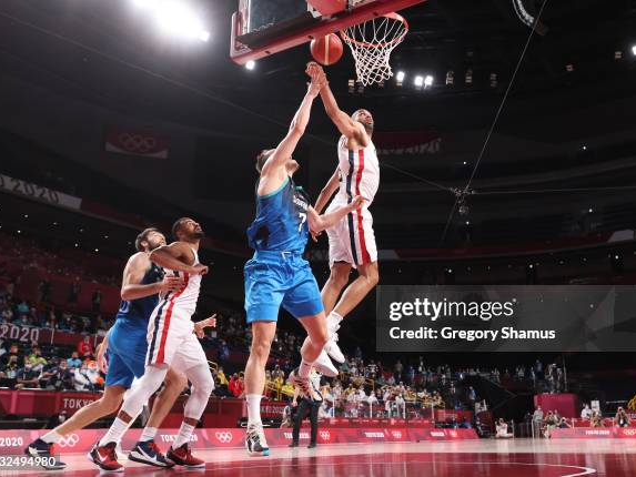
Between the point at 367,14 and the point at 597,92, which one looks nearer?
the point at 367,14

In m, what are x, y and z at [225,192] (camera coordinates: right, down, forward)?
(-4.23, -2.12, 29.40)

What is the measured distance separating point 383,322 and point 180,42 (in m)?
13.9

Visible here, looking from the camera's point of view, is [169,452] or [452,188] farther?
[452,188]

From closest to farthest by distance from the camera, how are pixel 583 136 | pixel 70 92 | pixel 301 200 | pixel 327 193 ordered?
pixel 301 200, pixel 327 193, pixel 70 92, pixel 583 136

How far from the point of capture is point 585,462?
5.76 meters

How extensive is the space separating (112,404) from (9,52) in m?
21.0

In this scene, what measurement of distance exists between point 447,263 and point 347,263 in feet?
86.2

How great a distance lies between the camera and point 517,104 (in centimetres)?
2940

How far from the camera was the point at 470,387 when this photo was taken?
24.4 m

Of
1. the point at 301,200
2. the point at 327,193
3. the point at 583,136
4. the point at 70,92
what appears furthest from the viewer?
the point at 583,136

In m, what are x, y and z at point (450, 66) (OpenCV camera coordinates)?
(5.34, -6.97, 25.91)

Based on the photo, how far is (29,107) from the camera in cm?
2430

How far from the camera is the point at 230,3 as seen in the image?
20.2 meters

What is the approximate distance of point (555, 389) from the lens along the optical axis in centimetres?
2484

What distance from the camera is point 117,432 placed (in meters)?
5.38

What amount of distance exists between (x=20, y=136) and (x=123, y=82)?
446 centimetres

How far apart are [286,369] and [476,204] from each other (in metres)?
14.8

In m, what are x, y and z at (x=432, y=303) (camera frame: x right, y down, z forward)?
(4.90, 2.79, 27.51)

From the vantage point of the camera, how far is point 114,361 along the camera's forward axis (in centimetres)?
586

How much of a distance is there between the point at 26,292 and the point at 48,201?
4.27 metres

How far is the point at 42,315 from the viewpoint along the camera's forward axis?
19.0 metres

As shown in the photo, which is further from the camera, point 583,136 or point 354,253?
point 583,136
